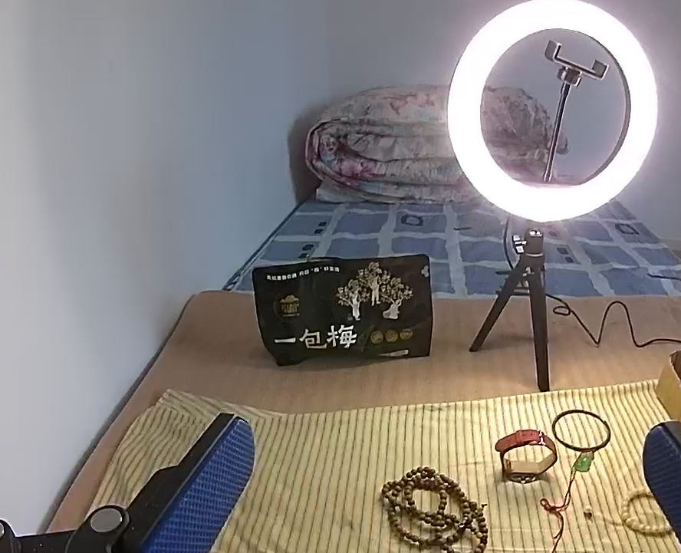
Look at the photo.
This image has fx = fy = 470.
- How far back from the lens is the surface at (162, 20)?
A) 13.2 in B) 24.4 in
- B
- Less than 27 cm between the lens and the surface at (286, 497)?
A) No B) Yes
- A
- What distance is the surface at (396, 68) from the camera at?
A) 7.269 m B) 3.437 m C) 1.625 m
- C
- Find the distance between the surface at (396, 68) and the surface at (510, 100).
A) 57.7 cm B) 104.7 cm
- A
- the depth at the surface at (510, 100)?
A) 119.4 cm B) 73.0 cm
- A
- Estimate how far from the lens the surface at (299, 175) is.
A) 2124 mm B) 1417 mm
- B
